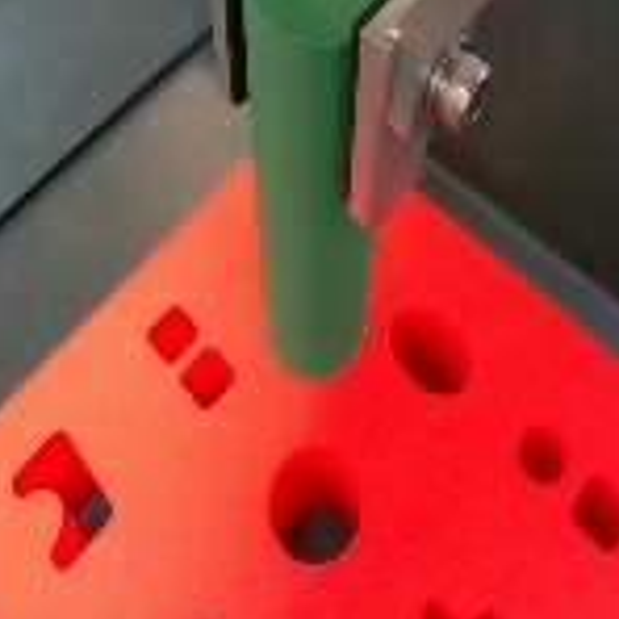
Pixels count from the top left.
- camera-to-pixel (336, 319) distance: 17.0 centimeters
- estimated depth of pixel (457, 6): 10.4 centimeters
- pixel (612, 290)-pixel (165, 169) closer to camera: Pixel (612, 290)
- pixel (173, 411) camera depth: 26.9 centimeters
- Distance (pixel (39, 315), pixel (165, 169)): 9.7 centimeters
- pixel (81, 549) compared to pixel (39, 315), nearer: Pixel (81, 549)
